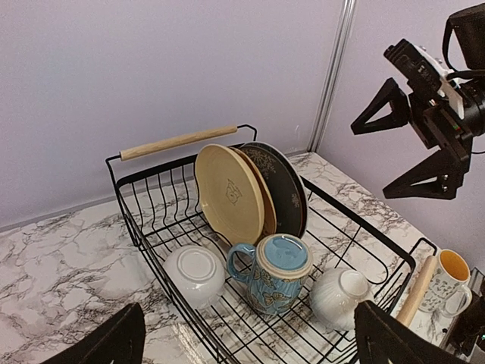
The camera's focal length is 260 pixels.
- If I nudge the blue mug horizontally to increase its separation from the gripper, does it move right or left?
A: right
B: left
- A
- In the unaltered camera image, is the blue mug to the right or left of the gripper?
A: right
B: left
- A
